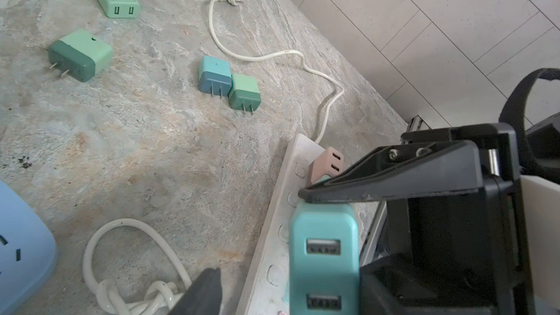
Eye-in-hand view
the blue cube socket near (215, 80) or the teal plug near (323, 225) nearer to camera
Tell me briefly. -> The teal plug is the nearer one.
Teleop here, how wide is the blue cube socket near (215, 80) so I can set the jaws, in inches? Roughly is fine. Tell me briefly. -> Around 2 inches, I'd say.
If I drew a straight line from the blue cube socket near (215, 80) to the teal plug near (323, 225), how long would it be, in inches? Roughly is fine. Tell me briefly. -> Best guess: 12 inches.
